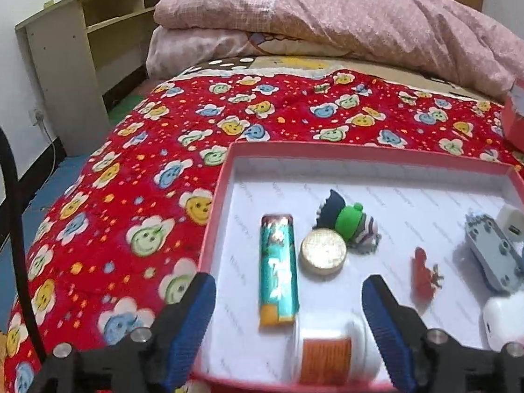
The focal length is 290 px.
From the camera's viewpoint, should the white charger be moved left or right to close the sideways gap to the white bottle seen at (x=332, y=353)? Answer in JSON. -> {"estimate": "left"}
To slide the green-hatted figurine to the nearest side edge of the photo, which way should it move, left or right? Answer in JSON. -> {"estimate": "right"}
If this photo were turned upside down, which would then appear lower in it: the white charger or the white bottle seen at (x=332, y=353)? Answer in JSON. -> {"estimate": "the white charger"}
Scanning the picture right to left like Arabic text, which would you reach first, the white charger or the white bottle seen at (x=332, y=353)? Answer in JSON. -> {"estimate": "the white charger"}
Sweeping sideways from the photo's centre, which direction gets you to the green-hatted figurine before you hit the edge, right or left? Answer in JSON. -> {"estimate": "right"}
